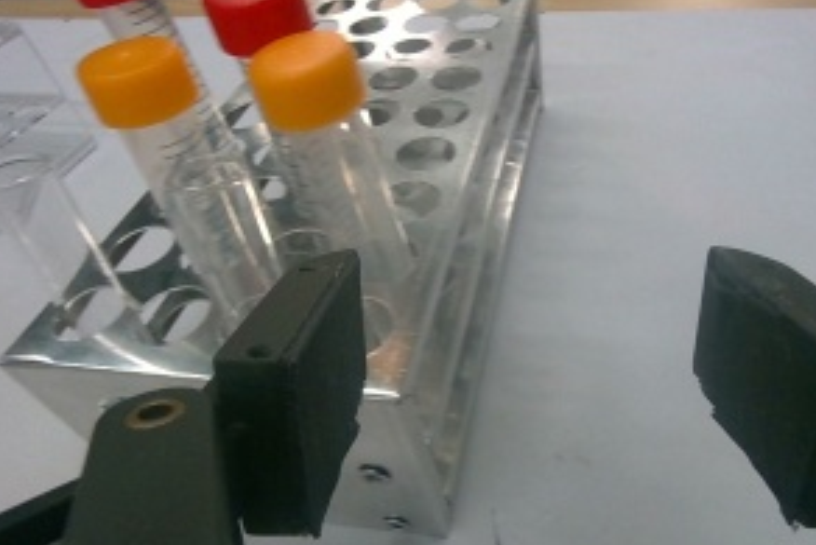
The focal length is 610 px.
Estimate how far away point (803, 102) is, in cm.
32.1
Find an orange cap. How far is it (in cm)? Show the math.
Position in the image: (138, 82)
Opposite edges: (92, 105), (182, 60)
Apparent size = √((182 - 92)² + (105 - 60)²) = 101 px
Actual size ≈ 2.0 cm
Depth = focal length × actual size / apparent size = 610 × 2.0 / 101 = 12.1 cm
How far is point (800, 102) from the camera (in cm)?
32.2
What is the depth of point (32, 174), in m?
0.129
